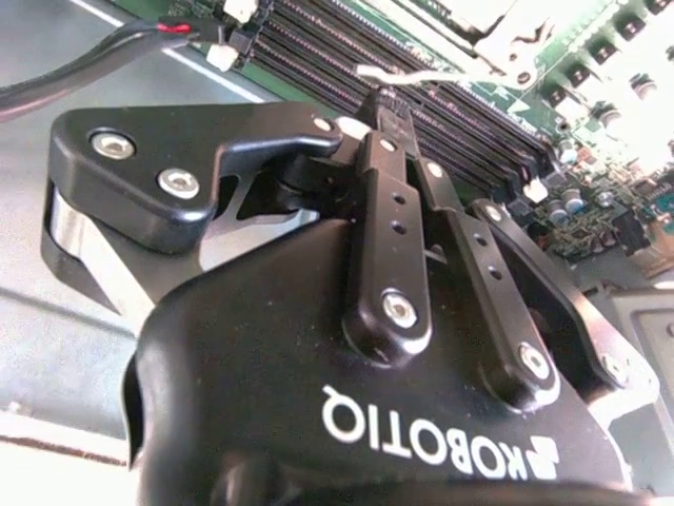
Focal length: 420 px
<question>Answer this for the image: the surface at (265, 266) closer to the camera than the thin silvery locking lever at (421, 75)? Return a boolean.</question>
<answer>true</answer>
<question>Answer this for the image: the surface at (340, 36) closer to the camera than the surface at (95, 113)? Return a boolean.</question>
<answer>false</answer>
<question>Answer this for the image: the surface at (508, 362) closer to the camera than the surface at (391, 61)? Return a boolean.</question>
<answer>true</answer>
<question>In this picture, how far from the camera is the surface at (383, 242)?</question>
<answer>About 7.4 centimeters from the camera.</answer>
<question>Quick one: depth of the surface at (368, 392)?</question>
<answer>About 5.6 centimeters from the camera.</answer>
